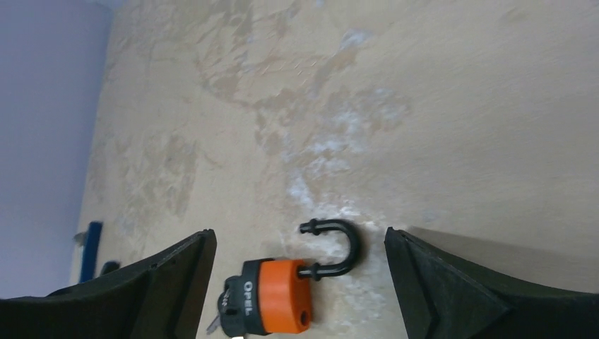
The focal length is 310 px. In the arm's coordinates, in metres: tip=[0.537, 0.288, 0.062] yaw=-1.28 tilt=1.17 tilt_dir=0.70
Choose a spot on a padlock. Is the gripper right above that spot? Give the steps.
Padlock: pixel (265, 299)
Where the gripper would land: (348, 249)
Offset right in the image ≈ -0.048 m
Offset up in the image ≈ -0.028 m
Image right, in the arm's axes = (cos(yaw), sin(yaw)) = (cos(-1.28), sin(-1.28)) = (0.287, -0.958)
Image up, in the arm's axes = (-sin(yaw), cos(yaw)) = (0.958, 0.287)
Move = offset right × image right + offset up × image up = -0.048 × (0.287, -0.958) + (-0.028) × (0.958, 0.287) = (-0.041, 0.038) m
Target = tip + move = (0.537, 0.288) + (-0.041, 0.038) = (0.496, 0.326) m
Distance to move = √((-0.041)² + 0.038²) = 0.056 m
Lined up (within 0.02 m)? 0.056 ≥ 0.02, so no
